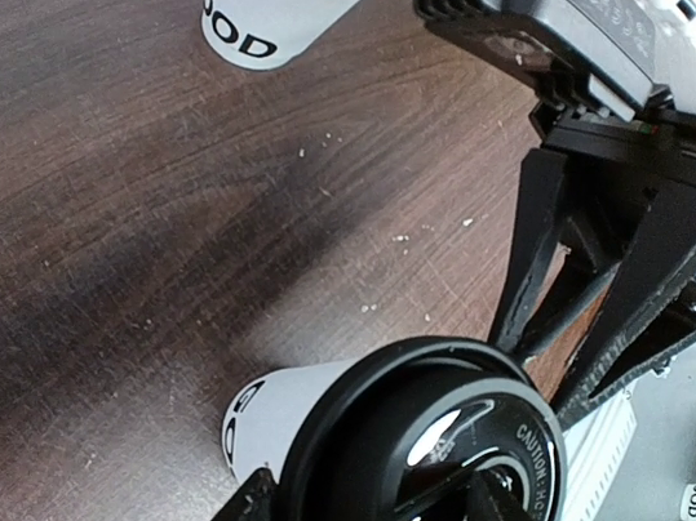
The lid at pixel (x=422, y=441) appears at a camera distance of 8 cm.
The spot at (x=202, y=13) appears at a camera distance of 21 cm.
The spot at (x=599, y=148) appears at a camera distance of 12 cm.
